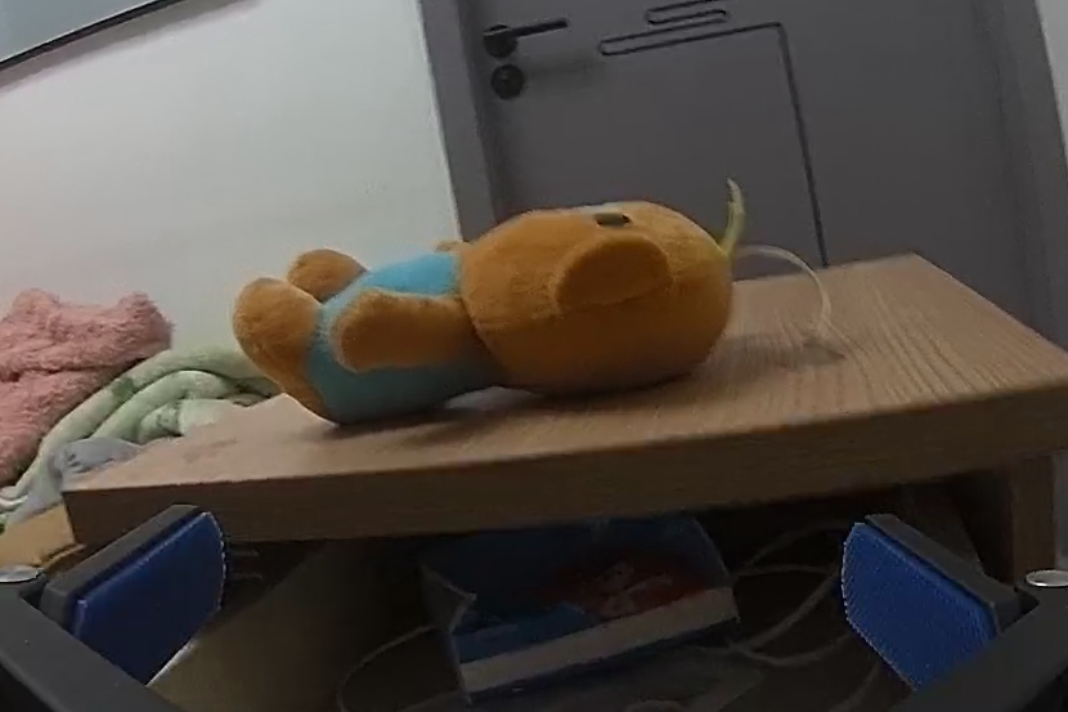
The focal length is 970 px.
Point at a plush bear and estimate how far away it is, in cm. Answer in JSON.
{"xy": [615, 292], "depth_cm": 33.5}
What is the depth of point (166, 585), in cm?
11.3
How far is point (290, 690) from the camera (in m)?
0.414
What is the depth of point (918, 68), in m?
1.348
